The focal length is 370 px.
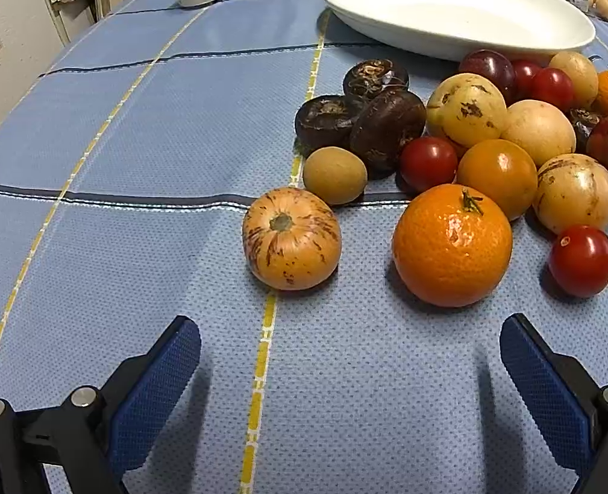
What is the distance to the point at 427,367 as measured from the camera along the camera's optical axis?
0.420 ft

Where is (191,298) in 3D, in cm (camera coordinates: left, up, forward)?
(4.9, -2.3, 15.7)

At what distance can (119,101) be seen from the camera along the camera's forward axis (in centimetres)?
26.4

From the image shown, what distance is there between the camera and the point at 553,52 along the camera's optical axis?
0.18 m

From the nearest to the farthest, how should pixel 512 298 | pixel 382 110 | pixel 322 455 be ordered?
pixel 322 455 < pixel 512 298 < pixel 382 110

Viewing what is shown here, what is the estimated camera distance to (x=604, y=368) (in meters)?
0.11

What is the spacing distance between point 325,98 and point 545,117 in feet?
0.40

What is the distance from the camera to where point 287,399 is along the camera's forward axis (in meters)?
0.13

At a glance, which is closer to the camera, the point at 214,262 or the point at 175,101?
the point at 214,262

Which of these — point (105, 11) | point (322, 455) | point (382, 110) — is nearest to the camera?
point (322, 455)

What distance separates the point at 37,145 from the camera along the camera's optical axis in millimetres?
243

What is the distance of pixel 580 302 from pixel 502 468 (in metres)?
0.08

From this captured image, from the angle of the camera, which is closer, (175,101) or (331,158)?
(331,158)

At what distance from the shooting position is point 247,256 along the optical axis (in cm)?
13.9

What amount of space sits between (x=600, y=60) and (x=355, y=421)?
371 millimetres

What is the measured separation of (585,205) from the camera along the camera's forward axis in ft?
0.41

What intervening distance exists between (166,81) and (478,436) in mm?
312

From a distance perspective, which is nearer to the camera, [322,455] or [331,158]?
[322,455]

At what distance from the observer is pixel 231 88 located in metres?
0.25

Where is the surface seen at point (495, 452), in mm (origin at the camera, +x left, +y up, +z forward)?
(-64, -75, 104)

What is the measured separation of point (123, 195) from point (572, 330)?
0.789 feet

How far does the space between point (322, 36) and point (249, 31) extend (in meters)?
0.08

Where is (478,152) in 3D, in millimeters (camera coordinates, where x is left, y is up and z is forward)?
(-75, 40, 144)
